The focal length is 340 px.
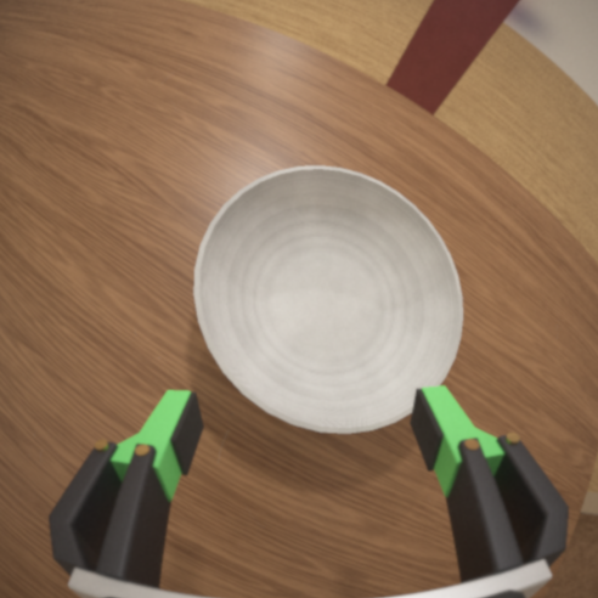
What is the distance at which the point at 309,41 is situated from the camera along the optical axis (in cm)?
141.8

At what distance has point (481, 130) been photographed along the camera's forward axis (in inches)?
58.47

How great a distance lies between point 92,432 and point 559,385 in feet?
1.305

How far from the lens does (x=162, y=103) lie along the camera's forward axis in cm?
26.5

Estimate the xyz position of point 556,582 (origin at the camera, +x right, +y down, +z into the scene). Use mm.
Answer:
(1038, 1146, 765)

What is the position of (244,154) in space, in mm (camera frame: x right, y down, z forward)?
(-45, -118, 263)

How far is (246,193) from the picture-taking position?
207mm

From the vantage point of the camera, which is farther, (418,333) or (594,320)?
(594,320)

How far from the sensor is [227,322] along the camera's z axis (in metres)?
0.199

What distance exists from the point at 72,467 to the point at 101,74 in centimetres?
35.8

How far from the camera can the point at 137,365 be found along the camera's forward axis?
0.651ft

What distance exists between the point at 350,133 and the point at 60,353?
0.985 ft

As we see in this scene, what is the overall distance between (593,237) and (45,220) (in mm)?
2348

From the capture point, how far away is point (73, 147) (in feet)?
0.769

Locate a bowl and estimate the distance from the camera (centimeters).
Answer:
(327, 298), 23.5 centimeters

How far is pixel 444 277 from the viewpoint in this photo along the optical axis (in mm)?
227

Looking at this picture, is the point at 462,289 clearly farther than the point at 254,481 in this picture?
Yes

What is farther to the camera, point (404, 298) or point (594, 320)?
point (594, 320)
